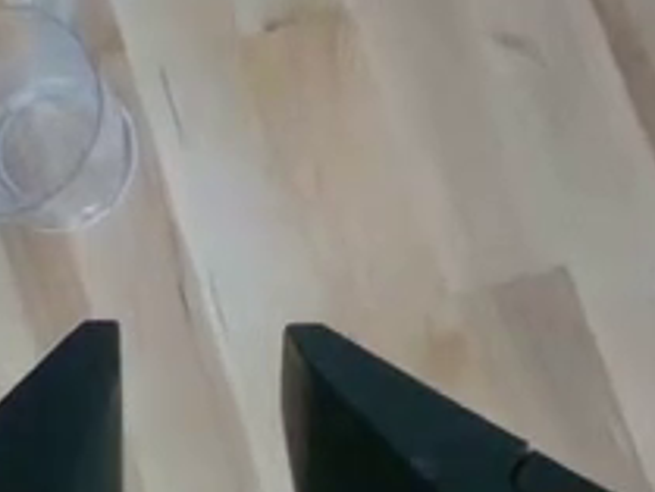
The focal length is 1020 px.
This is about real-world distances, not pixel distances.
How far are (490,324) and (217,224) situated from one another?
4.33 inches

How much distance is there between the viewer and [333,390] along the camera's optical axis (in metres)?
0.093

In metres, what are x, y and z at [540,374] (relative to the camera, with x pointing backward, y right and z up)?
(-0.403, 0.076, -0.047)

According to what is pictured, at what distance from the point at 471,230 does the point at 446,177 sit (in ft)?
0.074

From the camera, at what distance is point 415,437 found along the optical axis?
0.274 feet

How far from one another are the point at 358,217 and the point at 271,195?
35mm

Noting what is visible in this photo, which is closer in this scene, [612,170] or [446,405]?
[446,405]

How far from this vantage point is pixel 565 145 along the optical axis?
0.411 m

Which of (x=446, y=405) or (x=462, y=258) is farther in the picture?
(x=462, y=258)

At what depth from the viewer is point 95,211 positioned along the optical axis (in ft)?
1.338

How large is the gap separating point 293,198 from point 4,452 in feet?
1.110

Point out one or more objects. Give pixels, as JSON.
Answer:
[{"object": "glass cup", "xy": [17, 130]}]

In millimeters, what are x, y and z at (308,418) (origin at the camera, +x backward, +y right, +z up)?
(-101, -2, -16)

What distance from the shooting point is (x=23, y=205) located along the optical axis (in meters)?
0.408

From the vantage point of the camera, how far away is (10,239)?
1.333 ft

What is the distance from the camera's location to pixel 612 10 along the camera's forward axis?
0.415 metres

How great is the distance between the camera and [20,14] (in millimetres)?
415
